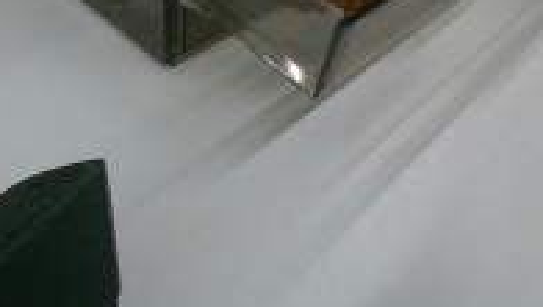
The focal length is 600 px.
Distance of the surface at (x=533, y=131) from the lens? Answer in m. 0.239 m
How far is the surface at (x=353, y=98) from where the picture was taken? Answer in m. 0.237 m
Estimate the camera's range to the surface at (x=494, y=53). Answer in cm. 26.7 cm
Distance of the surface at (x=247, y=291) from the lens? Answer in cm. 18.2 cm
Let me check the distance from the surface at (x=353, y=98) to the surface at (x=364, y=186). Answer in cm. 4.3 cm
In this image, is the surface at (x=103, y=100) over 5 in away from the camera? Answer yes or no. yes
